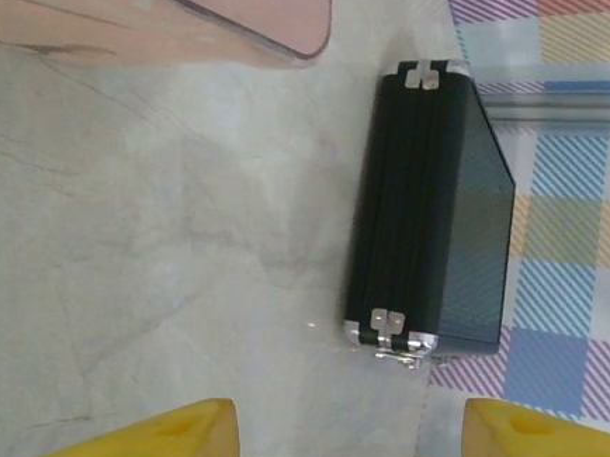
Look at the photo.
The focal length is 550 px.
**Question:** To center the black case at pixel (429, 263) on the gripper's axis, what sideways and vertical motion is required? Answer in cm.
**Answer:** The gripper should go 5.4 cm to the right and 11.0 cm down.

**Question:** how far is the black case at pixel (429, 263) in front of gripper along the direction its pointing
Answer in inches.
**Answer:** Roughly 9.5 in.

